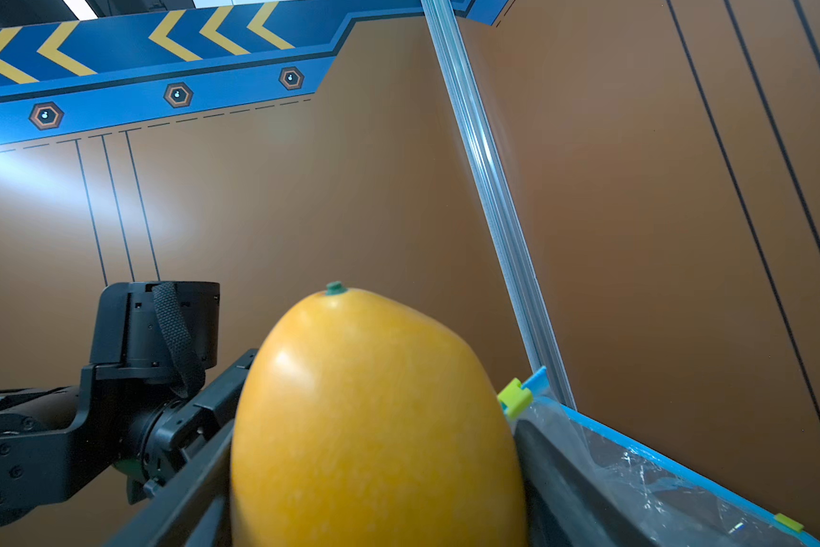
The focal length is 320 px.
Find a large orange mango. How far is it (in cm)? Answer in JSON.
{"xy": [376, 453], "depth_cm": 6.5}
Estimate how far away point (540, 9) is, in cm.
47.8
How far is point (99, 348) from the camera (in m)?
0.210
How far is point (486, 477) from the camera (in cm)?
6.9
